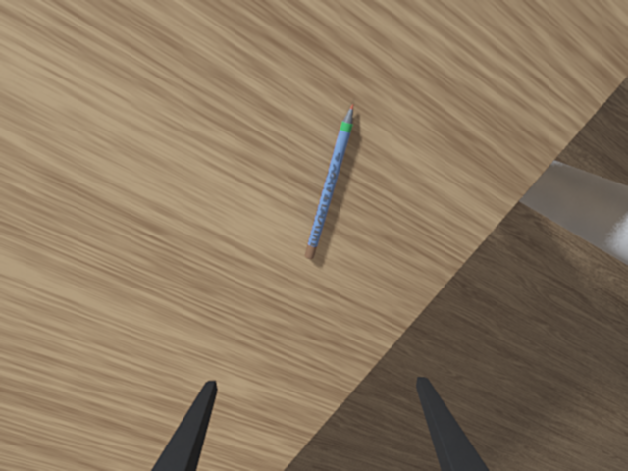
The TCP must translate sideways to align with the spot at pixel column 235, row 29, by 2.1 inches left.
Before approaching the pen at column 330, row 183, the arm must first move 0.5 inches right and 0.5 inches up.
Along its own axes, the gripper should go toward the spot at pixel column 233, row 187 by 2.6 inches left and 0.4 inches up.
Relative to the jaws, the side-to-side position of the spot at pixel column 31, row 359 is 11.0 inches left.
